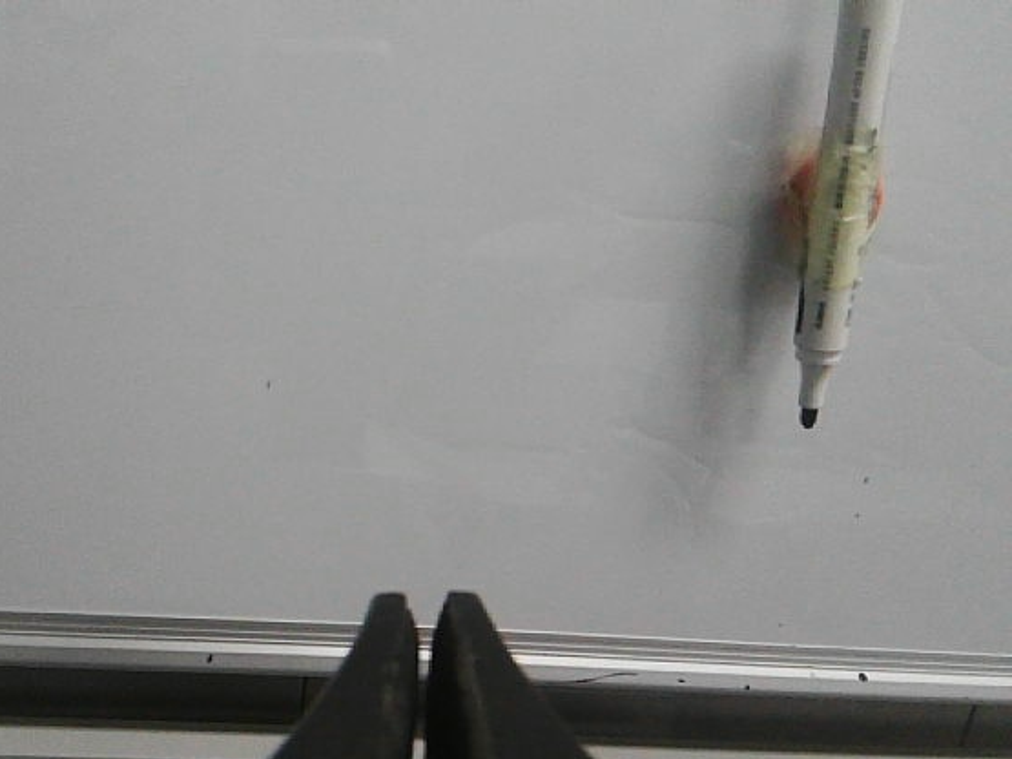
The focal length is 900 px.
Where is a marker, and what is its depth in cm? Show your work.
Location: (843, 208)
Opposite edges: (808, 207), (874, 217)
Size in the image = √((874 − 808)² + (217 − 207)²) = 67 px
Physical size ≈ 1.8 cm
Depth = focal length × physical size ÷ size in the image = 900 × 1.8 ÷ 67 = 24.2 cm
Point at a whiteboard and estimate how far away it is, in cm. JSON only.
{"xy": [265, 309], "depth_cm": 26.7}
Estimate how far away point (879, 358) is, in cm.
29.1
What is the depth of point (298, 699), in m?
0.316
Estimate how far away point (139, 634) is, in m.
0.299
